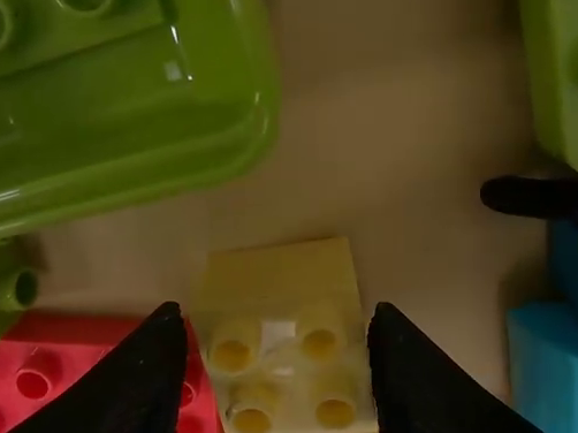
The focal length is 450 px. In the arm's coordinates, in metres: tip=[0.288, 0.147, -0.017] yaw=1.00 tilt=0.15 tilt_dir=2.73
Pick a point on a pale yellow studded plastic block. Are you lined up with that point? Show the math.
Pale yellow studded plastic block: at (281, 278)
Spot straight below the gripper: (275, 328)
Gap right in the picture ≈ 0.001 m
Gap up in the picture ≈ 0.014 m
Picture right, in the arm's axes = (cos(yaw), sin(yaw)) = (cos(1.00), sin(1.00)) = (0.540, 0.841)
Picture up, in the arm's axes = (-sin(yaw), cos(yaw)) = (-0.841, 0.540)
Move = gap right × picture right + gap up × picture up = 0.001 × (0.540, 0.841) + 0.014 × (-0.841, 0.540) = (-0.011, 0.008) m
Goal = tip + move = (0.288, 0.147) + (-0.011, 0.008) = (0.277, 0.155) m
Length of the move = √((-0.011)² + 0.008²) = 0.014 m
Lined up (within 0.02 m)? 0.014 < 0.02, so yes
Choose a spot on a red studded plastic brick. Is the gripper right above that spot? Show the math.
Red studded plastic brick: at (52, 344)
Spot straight below the gripper: (275, 328)
Gap right in the picture ≈ -0.050 m
Gap up in the picture ≈ -0.006 m
Picture right, in the arm's axes = (cos(yaw), sin(yaw)) = (cos(1.00), sin(1.00)) = (0.540, 0.841)
Picture up, in the arm's axes = (-sin(yaw), cos(yaw)) = (-0.841, 0.540)
Move = gap right × picture right + gap up × picture up = -0.050 × (0.540, 0.841) + (-0.006) × (-0.841, 0.540) = (-0.022, -0.045) m
Goal = tip + move = (0.288, 0.147) + (-0.022, -0.045) = (0.266, 0.102) m
Length of the move = √((-0.022)² + (-0.045)²) = 0.050 m
Lined up (within 0.02 m)? 0.050 ≥ 0.02, so no
